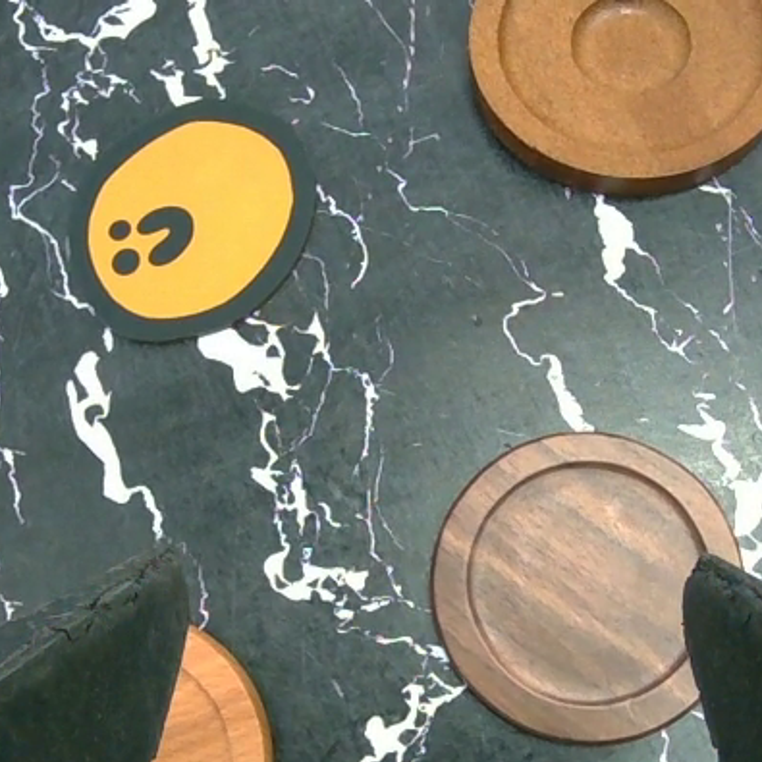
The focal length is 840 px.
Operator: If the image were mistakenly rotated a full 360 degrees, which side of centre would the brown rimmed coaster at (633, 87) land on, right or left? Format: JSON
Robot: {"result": "right"}
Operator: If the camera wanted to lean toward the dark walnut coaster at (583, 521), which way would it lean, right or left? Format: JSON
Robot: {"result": "right"}
